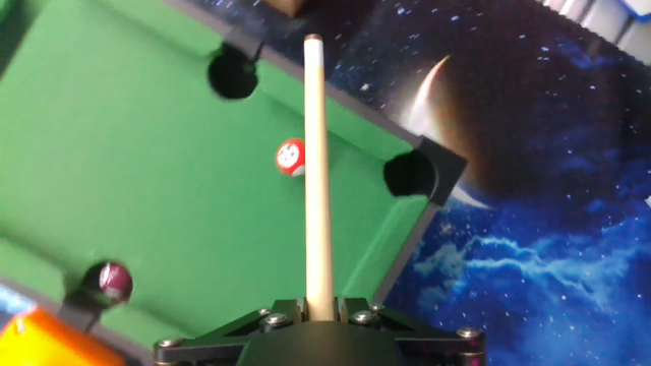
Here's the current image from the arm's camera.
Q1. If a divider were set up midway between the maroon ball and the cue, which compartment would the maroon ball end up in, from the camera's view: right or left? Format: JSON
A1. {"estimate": "left"}

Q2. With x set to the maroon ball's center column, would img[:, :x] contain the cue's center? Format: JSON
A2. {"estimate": "no"}

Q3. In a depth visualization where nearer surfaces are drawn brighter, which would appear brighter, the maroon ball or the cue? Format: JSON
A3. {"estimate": "the cue"}

